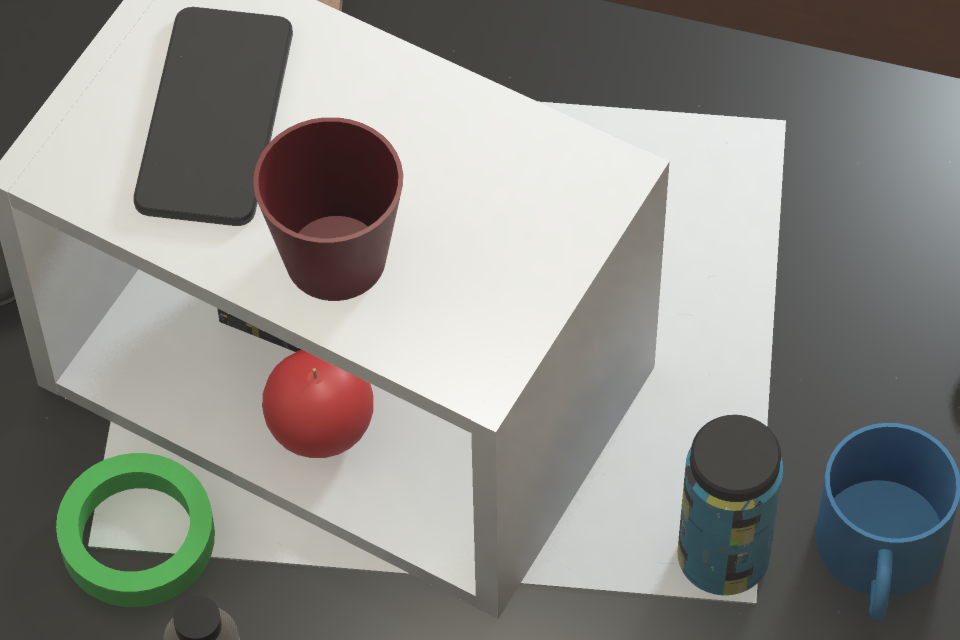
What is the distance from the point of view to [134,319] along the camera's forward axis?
2250 mm

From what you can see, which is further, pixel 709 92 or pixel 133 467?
pixel 709 92

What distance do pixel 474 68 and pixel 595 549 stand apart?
1.348ft

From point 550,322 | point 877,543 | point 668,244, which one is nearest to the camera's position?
point 550,322

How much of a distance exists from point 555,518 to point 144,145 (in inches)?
15.27

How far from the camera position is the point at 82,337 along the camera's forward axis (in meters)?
2.232

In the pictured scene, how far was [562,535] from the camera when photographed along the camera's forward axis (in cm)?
217.9

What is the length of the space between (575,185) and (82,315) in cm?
40.1

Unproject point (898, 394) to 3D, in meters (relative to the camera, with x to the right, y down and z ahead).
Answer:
(0.293, 0.052, 2.235)

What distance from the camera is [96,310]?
7.329ft

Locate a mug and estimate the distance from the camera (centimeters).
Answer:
(887, 511), 218.4 centimeters

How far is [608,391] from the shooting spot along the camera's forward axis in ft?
7.049

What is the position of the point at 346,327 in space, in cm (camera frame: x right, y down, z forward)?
(-8.2, 0.5, 196.1)

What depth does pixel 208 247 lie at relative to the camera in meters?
1.992

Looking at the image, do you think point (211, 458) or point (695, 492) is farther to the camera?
point (211, 458)

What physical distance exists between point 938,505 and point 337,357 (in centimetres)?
46.6

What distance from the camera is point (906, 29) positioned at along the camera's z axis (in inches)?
107.92

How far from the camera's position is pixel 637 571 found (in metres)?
2.164
